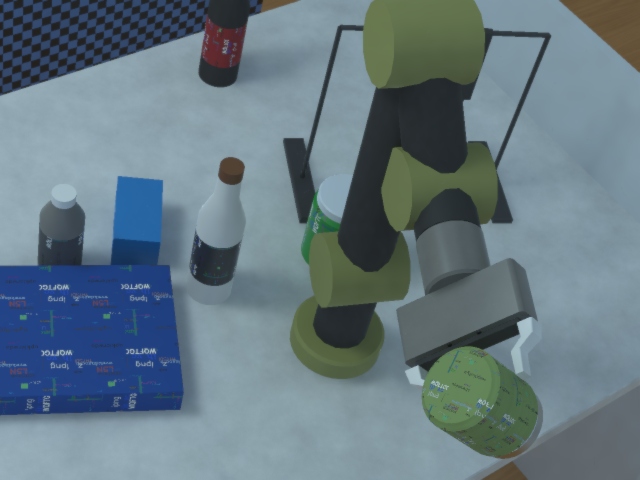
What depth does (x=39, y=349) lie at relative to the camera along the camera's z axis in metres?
1.59

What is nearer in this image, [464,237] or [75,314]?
[464,237]

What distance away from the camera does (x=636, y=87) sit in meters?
1.90

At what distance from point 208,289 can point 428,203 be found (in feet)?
1.36

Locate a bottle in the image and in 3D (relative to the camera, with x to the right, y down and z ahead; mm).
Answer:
(218,238), at (-125, -2, 1638)

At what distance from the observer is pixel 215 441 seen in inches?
63.05

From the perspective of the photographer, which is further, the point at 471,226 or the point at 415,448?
the point at 415,448

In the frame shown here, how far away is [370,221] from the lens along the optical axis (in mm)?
1517

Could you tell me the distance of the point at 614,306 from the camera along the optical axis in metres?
1.87

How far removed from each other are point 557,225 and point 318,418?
0.52 m

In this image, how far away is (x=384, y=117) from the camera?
4.648 feet

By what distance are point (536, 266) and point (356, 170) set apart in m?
0.49

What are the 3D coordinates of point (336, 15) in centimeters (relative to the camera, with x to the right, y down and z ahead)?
(2.7, -36.8, 218.0)

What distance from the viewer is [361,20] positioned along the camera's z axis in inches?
85.95

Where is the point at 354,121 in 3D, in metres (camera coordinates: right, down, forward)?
(0.052, -0.180, 2.020)

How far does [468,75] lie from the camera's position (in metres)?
1.37

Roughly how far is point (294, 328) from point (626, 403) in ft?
2.36

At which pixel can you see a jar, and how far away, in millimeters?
[482,403], 1237 millimeters
